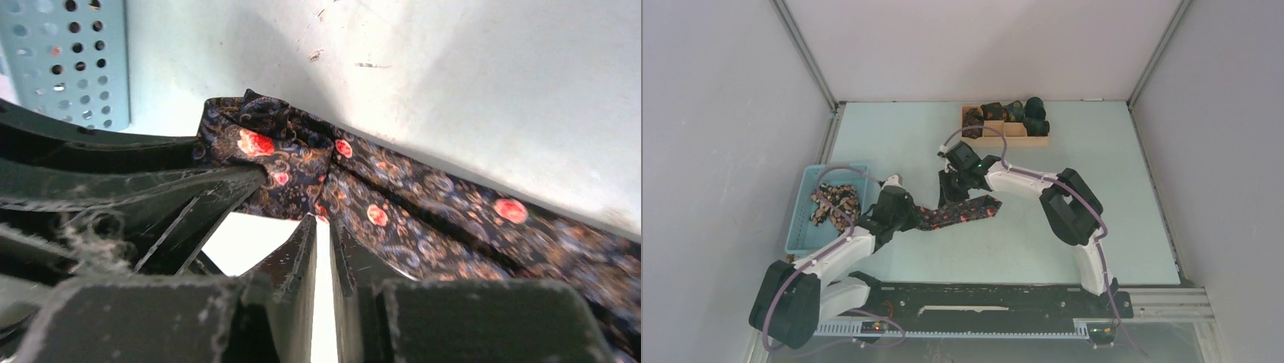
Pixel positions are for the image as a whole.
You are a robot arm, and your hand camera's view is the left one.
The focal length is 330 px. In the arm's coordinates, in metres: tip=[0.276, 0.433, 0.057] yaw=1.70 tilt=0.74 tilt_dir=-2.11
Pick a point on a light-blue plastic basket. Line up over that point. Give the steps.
Light-blue plastic basket: pixel (69, 60)
Going straight down, the gripper lands at: (366, 186)
Error right in the picture ≈ -0.224 m
Error up in the picture ≈ 0.060 m
Picture right, in the arm's axes = (cos(yaw), sin(yaw)) = (cos(1.70), sin(1.70)) = (-0.129, 0.992)
Picture up, in the arm's axes = (-sin(yaw), cos(yaw)) = (-0.992, -0.129)
Move = error right · picture right + error up · picture up = -0.224 · (-0.129, 0.992) + 0.060 · (-0.992, -0.129) = (-0.031, -0.230) m
New position = tip + move = (0.276, 0.433) + (-0.031, -0.230) = (0.245, 0.203) m
Distance to move = √((-0.031)² + (-0.230)²) = 0.232 m
Lined up before the move (within 0.02 m)? 0.232 ≥ 0.02, so no
